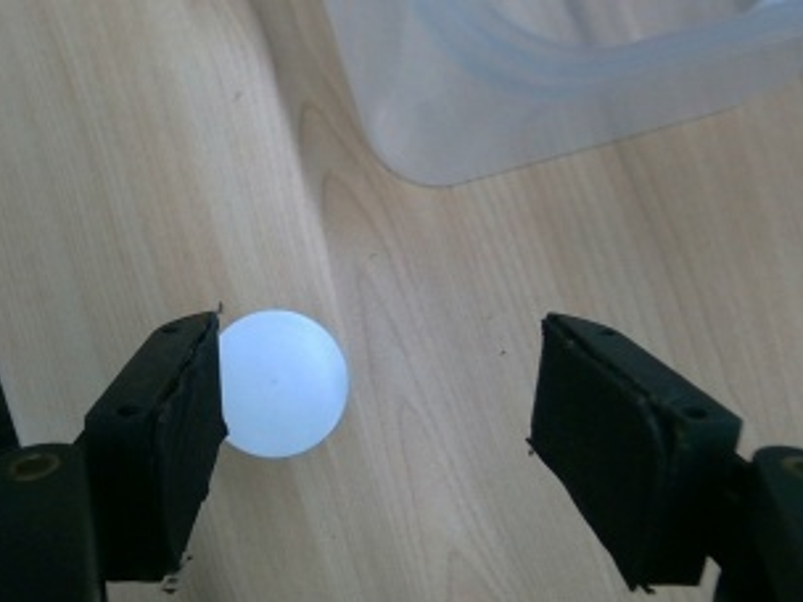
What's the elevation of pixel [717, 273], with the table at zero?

0.0 cm

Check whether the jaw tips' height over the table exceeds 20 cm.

nope

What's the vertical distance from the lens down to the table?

20.9 cm

